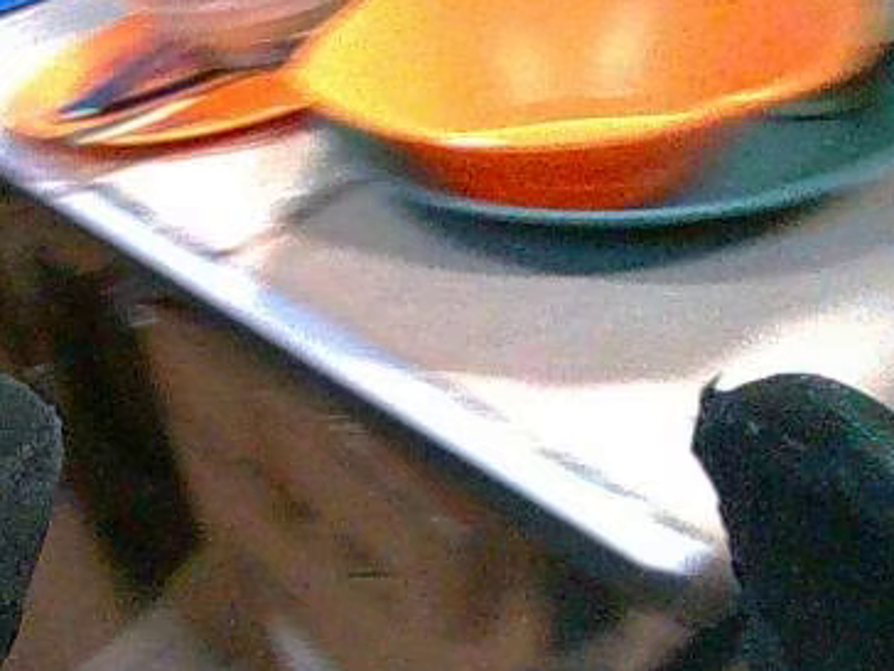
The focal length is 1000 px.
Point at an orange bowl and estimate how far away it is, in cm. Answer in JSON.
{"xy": [551, 72], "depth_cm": 38.3}
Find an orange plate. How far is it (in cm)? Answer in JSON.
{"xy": [229, 104], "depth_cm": 45.7}
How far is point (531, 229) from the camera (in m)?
0.331
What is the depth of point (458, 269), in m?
0.321
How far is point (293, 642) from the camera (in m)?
0.772
